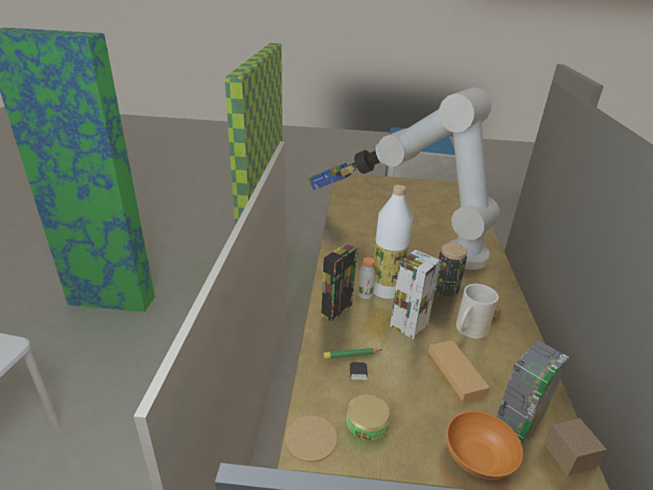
Please tell me the depth of the box at (531, 388) as seen from the camera. Report lengths in meters. Answer: 0.84
For this image, determine the depth of the coaster at (311, 438). Report lengths in meters. Answer: 0.89
Give me the range from the camera to the bowl at (483, 445). Report lengths in meters. Answer: 0.89
From where this photo was taken, how far away is the spot at (472, 233) in meters? Answer: 1.35
